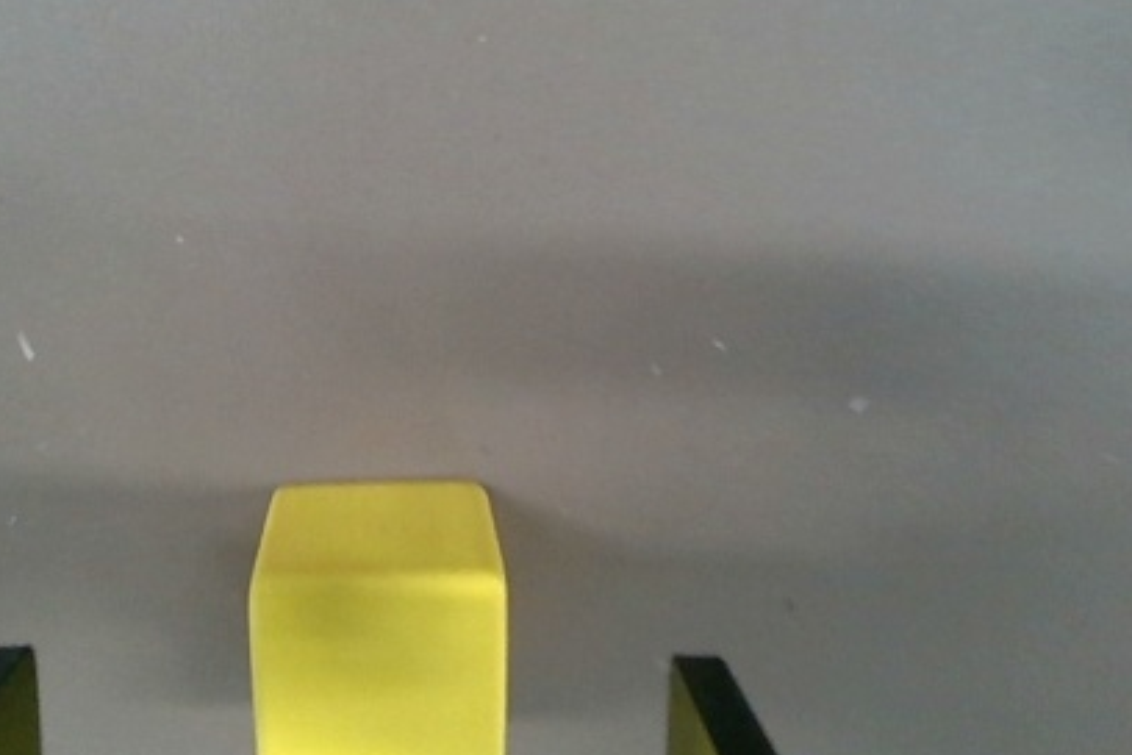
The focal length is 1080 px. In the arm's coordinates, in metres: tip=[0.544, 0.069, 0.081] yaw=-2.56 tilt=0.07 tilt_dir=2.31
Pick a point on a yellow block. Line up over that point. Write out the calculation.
Yellow block: pixel (381, 584)
Spot straight below the gripper: (375, 533)
Gap right in the image ≈ 0.002 m
Gap up in the image ≈ -0.005 m
Image right, in the arm's axes = (cos(yaw), sin(yaw)) = (cos(-2.56), sin(-2.56)) = (-0.836, -0.549)
Image up, in the arm's axes = (-sin(yaw), cos(yaw)) = (0.549, -0.836)
Move = gap right × image right + gap up × image up = 0.002 × (-0.836, -0.549) + (-0.005) × (0.549, -0.836) = (-0.004, 0.003) m
Goal = tip + move = (0.544, 0.069) + (-0.004, 0.003) = (0.540, 0.072) m
Distance to move = √((-0.004)² + 0.003²) = 0.005 m
Lined up to begin with (within 0.02 m)? 0.005 < 0.02, so yes
